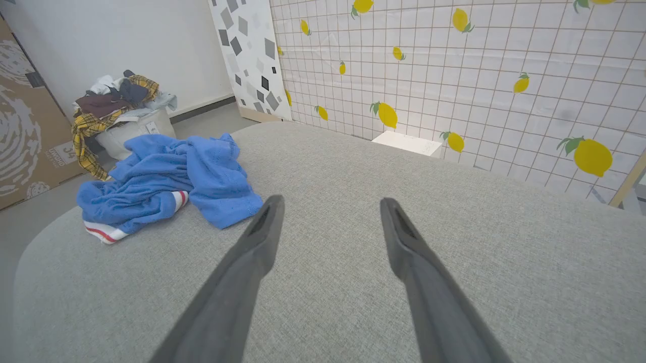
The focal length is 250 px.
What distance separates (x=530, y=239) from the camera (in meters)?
0.223

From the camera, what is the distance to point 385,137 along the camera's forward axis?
921mm

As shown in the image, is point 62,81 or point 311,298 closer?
point 311,298

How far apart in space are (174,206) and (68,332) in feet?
0.486

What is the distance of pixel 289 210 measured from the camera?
28.9 centimetres

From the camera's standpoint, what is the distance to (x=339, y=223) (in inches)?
10.34

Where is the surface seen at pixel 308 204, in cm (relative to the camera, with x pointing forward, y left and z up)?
(29.6, 1.7, -2.9)

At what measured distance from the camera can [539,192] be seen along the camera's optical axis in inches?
11.28

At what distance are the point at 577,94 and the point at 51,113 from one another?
200.4 centimetres

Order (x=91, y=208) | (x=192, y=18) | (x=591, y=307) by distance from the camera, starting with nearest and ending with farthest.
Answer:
(x=591, y=307)
(x=91, y=208)
(x=192, y=18)

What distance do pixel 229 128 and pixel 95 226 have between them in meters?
1.373

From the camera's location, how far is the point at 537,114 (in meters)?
0.635

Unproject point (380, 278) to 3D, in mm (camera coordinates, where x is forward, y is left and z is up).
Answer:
(205, -48, -81)

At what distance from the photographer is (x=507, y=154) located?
728 mm

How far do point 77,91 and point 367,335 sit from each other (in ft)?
6.499

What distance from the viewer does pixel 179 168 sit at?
313 millimetres

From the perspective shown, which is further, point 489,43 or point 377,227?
point 489,43

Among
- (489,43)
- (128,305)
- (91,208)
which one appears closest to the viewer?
(128,305)

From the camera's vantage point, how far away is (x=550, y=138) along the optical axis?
0.639 m

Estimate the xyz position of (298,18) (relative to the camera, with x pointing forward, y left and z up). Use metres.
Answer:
(0.988, 0.101, 0.650)

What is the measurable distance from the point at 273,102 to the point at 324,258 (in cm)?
128.0

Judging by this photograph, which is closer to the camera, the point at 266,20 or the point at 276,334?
the point at 276,334

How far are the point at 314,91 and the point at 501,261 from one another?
1.051m
